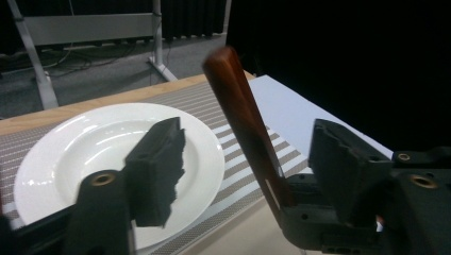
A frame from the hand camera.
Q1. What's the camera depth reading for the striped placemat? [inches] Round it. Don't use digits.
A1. eleven inches

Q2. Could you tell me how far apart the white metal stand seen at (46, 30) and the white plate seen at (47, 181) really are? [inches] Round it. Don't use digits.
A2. fifty-eight inches

